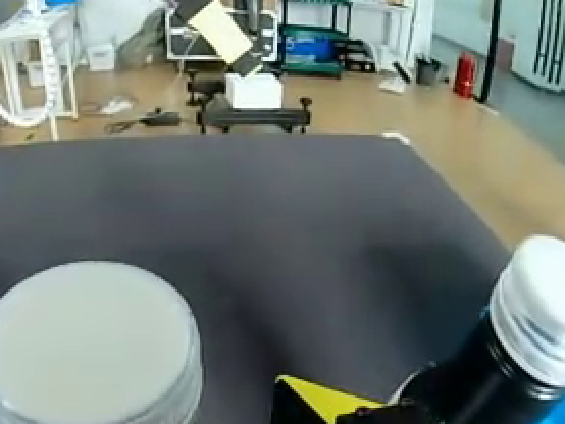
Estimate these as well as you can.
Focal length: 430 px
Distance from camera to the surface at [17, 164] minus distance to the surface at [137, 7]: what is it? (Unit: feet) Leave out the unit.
-10.0

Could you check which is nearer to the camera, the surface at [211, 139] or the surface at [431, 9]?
surface at [211, 139]

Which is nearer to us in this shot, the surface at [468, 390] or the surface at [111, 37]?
surface at [468, 390]

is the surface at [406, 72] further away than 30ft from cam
No

